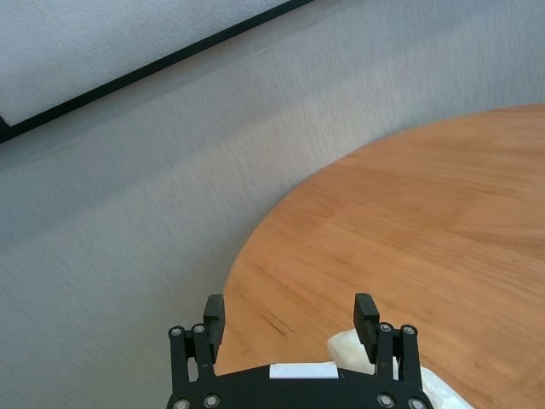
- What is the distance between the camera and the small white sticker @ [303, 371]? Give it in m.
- Around 0.10 meters
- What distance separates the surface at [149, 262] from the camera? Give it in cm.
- Around 52 centimeters
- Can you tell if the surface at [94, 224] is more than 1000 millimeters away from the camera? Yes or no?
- No
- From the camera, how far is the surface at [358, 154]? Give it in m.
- Around 0.56 meters
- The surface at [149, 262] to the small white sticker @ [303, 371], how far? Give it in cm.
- Around 46 centimeters
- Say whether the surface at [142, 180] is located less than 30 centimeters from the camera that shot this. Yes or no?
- No
